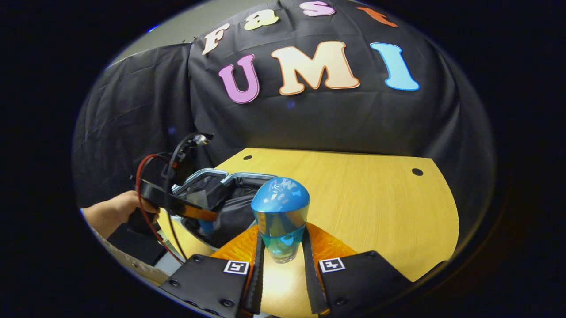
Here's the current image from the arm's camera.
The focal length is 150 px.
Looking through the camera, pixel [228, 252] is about 8.0 centimeters away.
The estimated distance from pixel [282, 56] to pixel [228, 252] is 79.4 centimeters.
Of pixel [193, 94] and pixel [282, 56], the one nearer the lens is pixel [282, 56].
